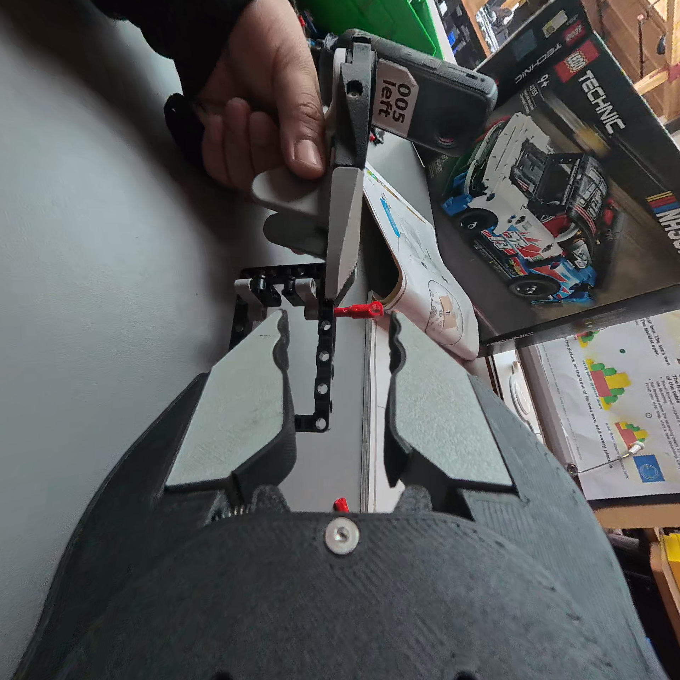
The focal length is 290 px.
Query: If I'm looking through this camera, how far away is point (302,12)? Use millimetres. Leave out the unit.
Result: 355
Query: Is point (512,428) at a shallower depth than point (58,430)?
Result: Yes.
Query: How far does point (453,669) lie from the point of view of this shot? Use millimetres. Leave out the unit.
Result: 37
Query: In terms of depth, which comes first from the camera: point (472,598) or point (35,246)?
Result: point (472,598)
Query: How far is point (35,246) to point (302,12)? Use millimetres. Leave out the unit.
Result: 441
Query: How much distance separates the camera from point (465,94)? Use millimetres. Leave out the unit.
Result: 178
